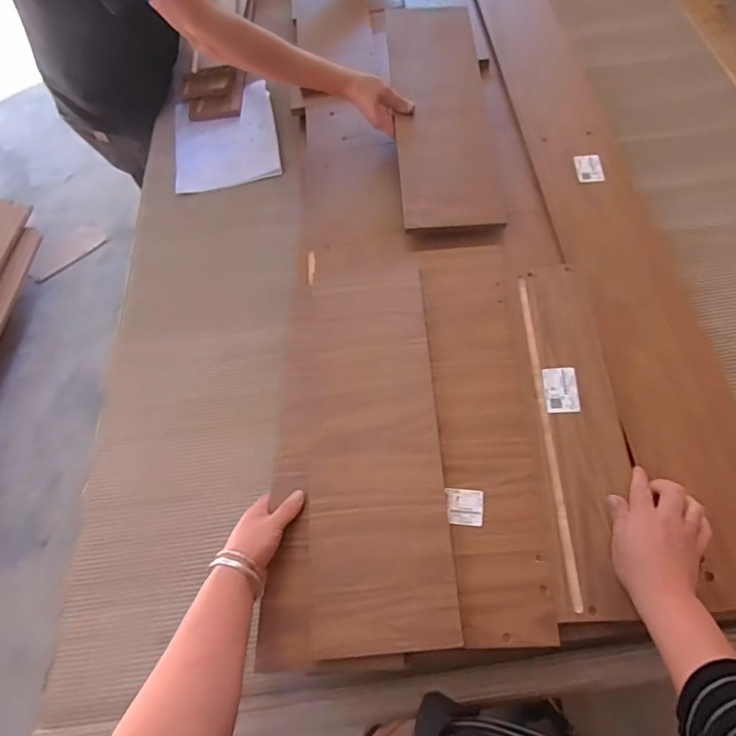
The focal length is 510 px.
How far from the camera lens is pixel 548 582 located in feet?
1.791

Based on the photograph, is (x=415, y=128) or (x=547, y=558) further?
(x=415, y=128)

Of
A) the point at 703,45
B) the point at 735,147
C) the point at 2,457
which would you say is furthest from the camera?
the point at 2,457

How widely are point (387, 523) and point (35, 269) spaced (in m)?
1.923

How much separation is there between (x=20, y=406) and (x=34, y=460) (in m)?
0.193

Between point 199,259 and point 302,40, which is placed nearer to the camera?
point 199,259

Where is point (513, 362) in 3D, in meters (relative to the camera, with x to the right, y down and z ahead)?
(0.193, -0.008, 0.658)

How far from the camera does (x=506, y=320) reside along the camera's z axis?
684mm

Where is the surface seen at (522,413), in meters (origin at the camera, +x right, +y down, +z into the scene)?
(0.196, 0.056, 0.627)

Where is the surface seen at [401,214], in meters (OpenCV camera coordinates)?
(0.054, -0.237, 0.768)

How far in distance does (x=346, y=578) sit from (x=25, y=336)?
1739 mm

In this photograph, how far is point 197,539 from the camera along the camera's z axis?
2.357ft

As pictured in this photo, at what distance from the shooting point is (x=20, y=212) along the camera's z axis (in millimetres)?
1864

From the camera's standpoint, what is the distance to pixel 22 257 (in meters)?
1.789

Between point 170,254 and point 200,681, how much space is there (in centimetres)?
63.4

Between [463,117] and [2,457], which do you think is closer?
[463,117]

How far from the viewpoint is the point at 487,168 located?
800mm

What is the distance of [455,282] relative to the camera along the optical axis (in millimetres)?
720

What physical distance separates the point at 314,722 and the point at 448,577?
206 mm

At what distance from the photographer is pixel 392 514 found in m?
0.591

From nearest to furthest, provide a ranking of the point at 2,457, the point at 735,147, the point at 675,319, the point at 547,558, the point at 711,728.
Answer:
the point at 711,728 → the point at 547,558 → the point at 675,319 → the point at 735,147 → the point at 2,457

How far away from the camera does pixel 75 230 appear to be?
2069 millimetres

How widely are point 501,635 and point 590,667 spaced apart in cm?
10.2
